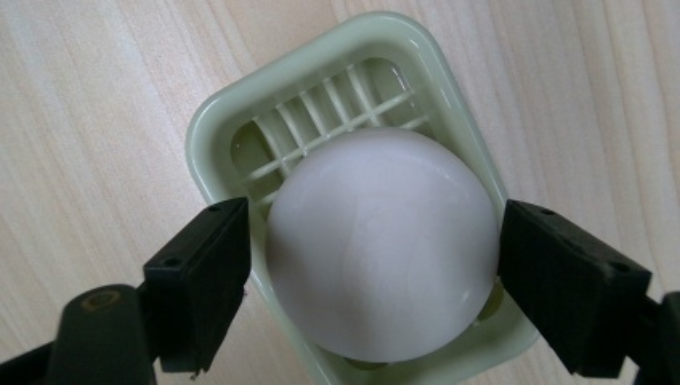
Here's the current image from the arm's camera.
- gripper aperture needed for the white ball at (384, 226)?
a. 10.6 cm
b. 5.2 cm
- b.
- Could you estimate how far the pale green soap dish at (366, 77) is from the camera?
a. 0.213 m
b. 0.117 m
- b.
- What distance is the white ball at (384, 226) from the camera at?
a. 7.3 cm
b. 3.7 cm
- a.
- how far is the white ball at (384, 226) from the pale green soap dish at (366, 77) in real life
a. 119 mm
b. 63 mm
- b.
